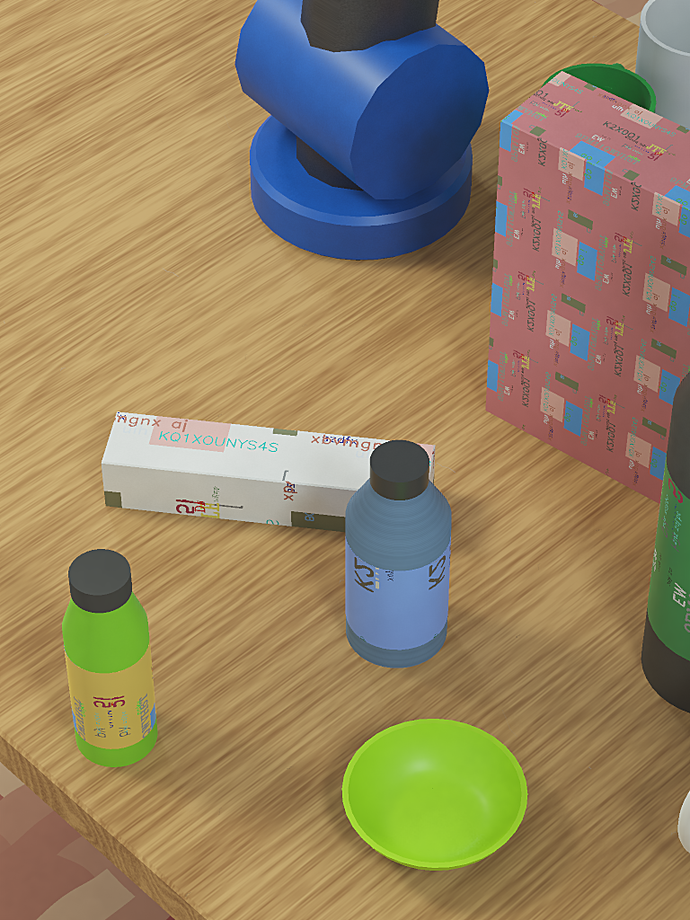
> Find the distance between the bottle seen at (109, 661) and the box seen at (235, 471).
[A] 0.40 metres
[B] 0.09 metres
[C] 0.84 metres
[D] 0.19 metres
[D]
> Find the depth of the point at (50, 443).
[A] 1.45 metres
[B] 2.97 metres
[A]
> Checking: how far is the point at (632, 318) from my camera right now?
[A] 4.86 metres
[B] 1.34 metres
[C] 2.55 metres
[B]
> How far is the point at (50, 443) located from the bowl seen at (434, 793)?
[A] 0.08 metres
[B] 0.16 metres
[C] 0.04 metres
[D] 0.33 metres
[D]
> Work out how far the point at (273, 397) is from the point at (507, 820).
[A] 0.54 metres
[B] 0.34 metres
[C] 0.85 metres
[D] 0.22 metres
[B]
